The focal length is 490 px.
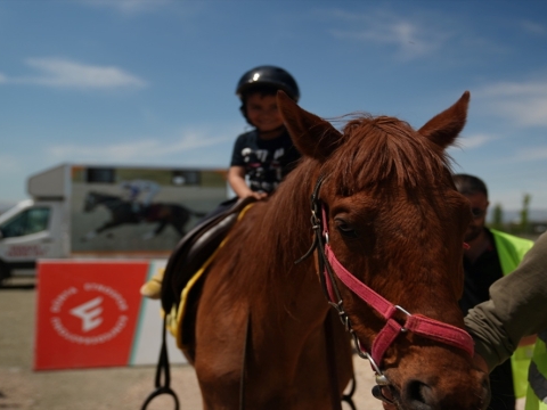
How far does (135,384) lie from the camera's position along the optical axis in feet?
19.8

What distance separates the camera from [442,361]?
4.19 ft

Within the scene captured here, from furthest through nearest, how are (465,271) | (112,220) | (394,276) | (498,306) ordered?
(112,220) → (465,271) → (498,306) → (394,276)

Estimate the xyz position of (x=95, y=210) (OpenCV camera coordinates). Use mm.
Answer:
(-5175, 148, 14515)

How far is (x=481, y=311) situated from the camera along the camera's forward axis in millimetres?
1712

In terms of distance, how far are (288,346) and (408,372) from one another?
97 centimetres

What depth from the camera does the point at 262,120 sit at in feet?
11.3

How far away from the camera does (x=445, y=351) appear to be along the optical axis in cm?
129

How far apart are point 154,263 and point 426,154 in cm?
590

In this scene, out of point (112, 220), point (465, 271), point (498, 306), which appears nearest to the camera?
point (498, 306)

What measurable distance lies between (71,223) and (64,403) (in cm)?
990

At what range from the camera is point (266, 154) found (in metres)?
3.37

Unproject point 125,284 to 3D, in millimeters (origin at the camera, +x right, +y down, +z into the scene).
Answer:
(-2002, 1078, 6761)

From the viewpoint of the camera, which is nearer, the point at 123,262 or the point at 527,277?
the point at 527,277

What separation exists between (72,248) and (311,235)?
13759 millimetres

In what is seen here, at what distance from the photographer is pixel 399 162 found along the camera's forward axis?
150 cm

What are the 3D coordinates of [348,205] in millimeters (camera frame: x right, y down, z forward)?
(237, 2, 1524)

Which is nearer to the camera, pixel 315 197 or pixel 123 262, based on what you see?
pixel 315 197

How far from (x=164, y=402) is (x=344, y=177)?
479cm

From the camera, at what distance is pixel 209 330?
2.48 m

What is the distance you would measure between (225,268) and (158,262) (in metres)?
4.60

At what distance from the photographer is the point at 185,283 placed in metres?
2.99

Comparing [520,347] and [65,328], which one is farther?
[65,328]
